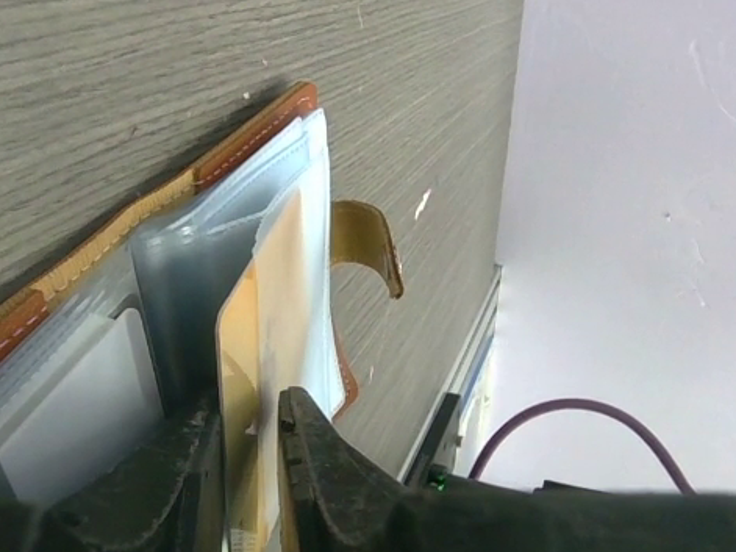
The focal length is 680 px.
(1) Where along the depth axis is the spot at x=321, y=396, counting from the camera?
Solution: 18 centimeters
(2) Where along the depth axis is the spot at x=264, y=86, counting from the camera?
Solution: 16 centimeters
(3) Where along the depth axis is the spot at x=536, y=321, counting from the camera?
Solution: 69 centimeters
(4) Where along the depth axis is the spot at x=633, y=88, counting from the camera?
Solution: 58 centimeters
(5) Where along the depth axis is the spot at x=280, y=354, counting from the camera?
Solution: 15 centimeters
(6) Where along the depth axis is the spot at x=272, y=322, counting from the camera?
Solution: 14 centimeters
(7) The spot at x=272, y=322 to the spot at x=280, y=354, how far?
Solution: 1 centimeter
